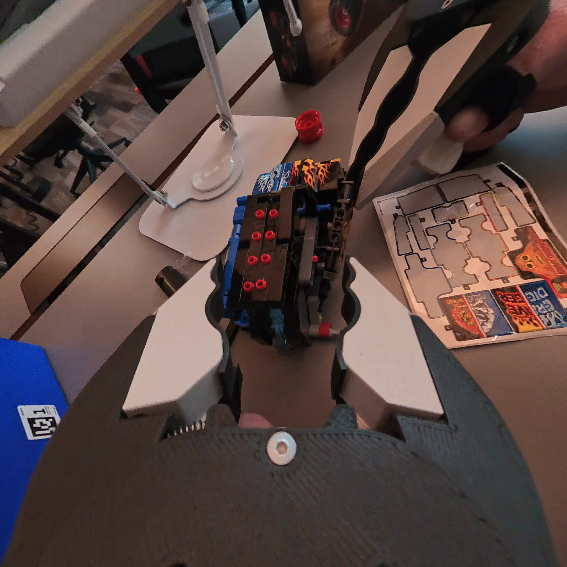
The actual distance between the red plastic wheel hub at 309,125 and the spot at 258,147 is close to seventy-two millimetres.
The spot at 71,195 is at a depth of two thousand one hundred nine millimetres.
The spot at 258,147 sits three hundred fourteen millimetres from the camera.
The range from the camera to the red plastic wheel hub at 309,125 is two hundred eighty-four millimetres.
